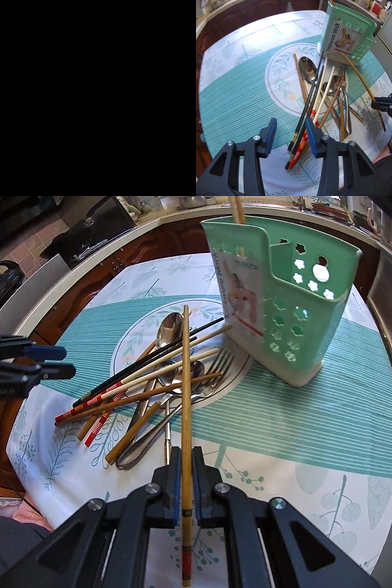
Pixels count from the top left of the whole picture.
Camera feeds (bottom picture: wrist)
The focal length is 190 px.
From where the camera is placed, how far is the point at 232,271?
13.2 centimetres

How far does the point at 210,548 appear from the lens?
0.111m

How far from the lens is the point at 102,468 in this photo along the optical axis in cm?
16.7

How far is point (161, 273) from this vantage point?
0.371 metres

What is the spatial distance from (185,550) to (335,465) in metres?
0.141

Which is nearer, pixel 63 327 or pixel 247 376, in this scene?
pixel 247 376

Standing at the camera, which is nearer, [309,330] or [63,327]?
[309,330]

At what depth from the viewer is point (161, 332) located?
222mm

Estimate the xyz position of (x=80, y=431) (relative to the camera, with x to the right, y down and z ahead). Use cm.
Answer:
(-14.1, 4.7, 19.1)

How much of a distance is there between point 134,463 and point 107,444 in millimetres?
43

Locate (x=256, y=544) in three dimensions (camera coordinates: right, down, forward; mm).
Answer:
(21, 49, 43)

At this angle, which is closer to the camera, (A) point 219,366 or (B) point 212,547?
(B) point 212,547

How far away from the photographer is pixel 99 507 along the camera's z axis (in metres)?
0.058

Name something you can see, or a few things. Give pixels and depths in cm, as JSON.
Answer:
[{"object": "yellow bamboo chopstick", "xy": [185, 376], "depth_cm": 14.2}, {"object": "green tableware holder", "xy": [290, 316], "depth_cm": 11.7}]

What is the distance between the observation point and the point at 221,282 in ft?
0.531

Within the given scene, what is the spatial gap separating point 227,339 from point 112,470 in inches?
7.73

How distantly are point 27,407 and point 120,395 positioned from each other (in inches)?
10.56

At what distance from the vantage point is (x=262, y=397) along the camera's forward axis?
6.72 inches
